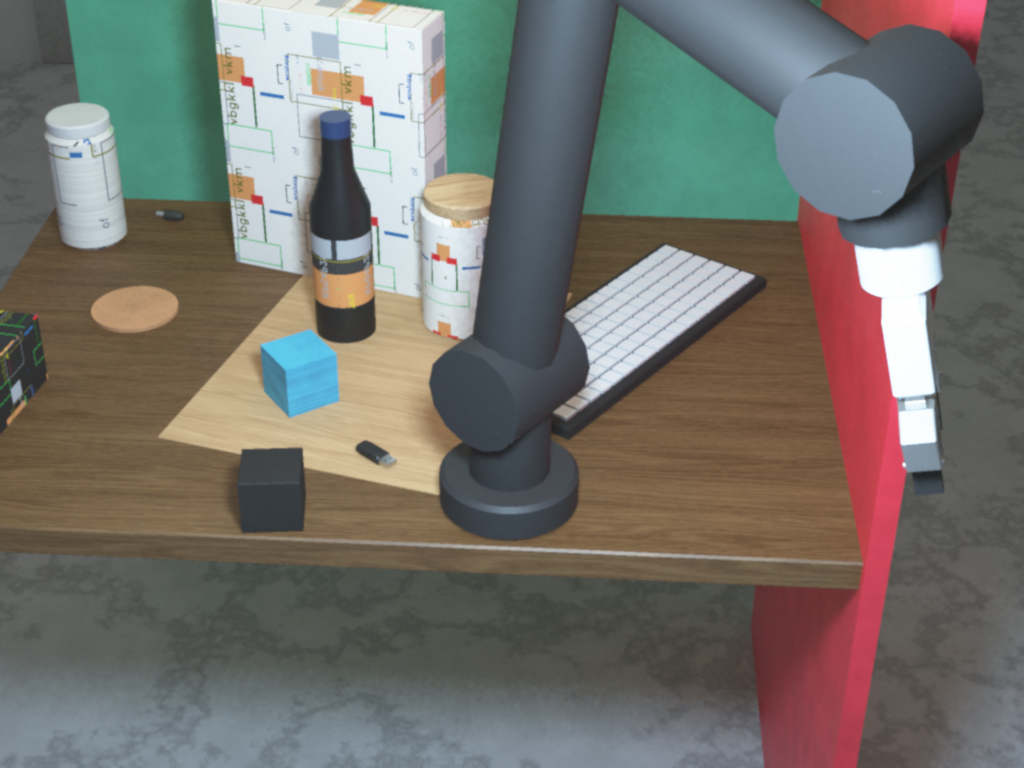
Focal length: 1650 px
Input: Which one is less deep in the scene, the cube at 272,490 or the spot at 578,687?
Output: the cube at 272,490
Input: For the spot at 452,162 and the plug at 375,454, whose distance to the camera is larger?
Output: the spot at 452,162
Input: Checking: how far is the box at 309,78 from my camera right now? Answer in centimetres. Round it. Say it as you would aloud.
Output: one hundred sixty-three centimetres
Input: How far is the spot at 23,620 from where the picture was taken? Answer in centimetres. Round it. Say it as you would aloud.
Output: two hundred twenty-two centimetres
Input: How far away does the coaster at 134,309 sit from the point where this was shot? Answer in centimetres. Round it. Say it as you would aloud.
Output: one hundred sixty-nine centimetres
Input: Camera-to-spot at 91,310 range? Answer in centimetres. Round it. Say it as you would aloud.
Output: one hundred sixty-nine centimetres
